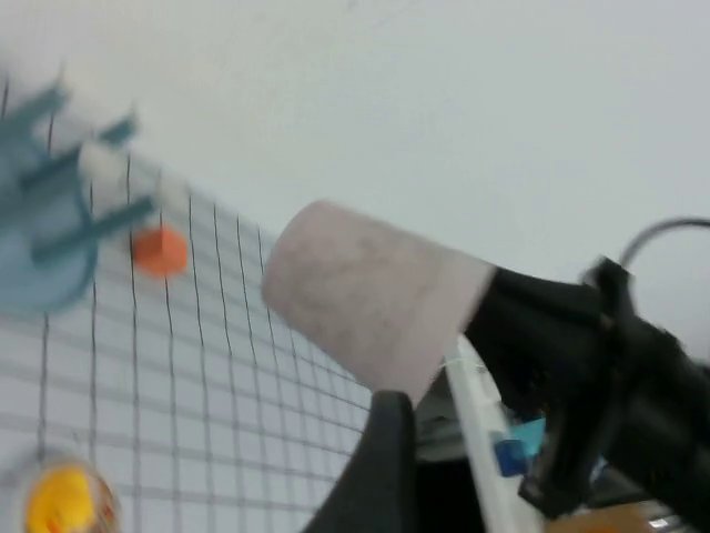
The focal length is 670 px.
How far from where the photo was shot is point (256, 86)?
26.26 inches

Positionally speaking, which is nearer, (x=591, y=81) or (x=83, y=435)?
(x=83, y=435)

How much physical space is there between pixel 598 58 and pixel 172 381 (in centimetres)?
54.6

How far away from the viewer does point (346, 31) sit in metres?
0.63

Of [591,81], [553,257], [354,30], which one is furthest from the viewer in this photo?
[553,257]

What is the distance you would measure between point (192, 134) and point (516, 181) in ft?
1.41

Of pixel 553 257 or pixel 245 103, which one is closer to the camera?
pixel 245 103

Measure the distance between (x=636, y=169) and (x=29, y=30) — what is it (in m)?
0.75

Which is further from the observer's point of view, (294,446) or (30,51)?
(294,446)

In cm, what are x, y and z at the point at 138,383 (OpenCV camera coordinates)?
(-19.2, 9.6, 59.1)

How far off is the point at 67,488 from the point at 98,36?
0.37 meters

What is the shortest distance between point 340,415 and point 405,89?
0.40m

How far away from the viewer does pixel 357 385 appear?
91.4 centimetres

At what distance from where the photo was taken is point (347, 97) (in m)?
0.70

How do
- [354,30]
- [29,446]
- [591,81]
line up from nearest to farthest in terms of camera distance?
1. [29,446]
2. [354,30]
3. [591,81]

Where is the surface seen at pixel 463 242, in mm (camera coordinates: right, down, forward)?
(160, -47, 1026)

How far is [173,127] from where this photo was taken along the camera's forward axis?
0.70 metres

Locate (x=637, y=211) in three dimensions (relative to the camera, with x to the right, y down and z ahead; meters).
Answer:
(0.425, -0.094, 1.035)

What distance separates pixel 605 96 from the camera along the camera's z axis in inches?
30.62

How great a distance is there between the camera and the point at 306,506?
0.72 meters

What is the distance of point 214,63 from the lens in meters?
0.63

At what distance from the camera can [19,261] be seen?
55.0 centimetres

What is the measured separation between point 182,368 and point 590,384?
42.4 cm
